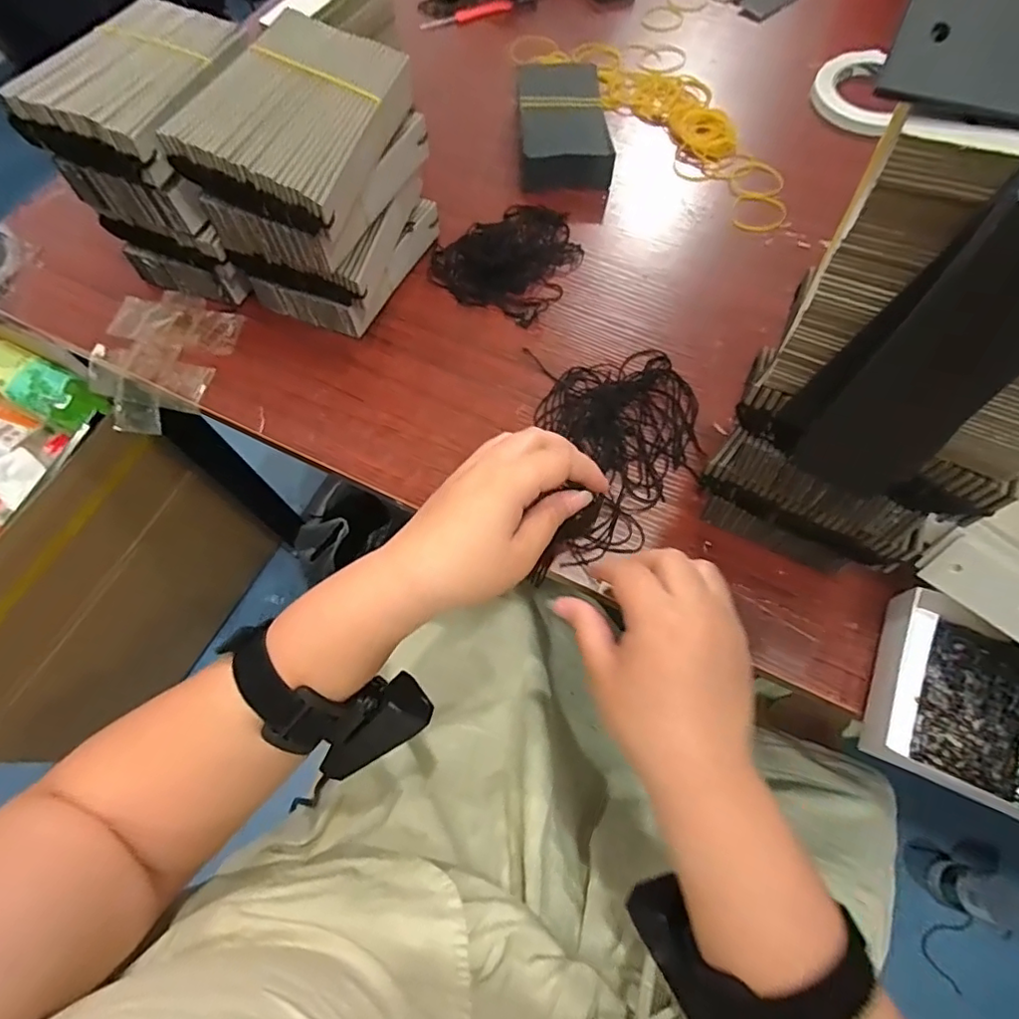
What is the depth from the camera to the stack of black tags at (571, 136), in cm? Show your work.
Opposite edges: (563, 63), (563, 191)
Actual span across the line of sight ≈ 11.7 cm
Apparent span = 191 − 63 = 128 px
Focal length ≈ 570 px
Depth = focal length × actual span ÷ apparent span = 570 × 11.7 ÷ 128 = 52.1 cm
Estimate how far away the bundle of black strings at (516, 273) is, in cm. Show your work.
Opposite edges: (443, 289), (565, 216)
Actual span across the line of sight ≈ 11.8 cm
Apparent span = √((565 − 443)² + (289 − 216)²) = 142 px
Depth = focal length × actual span ÷ apparent span = 570 × 11.8 ÷ 142 = 47.4 cm
